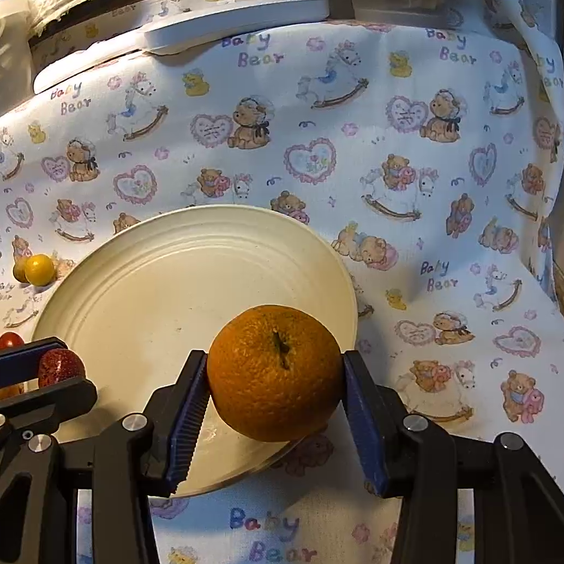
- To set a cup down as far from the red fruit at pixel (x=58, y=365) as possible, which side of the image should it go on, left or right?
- right
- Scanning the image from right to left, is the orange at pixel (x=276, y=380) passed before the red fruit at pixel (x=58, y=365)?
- yes
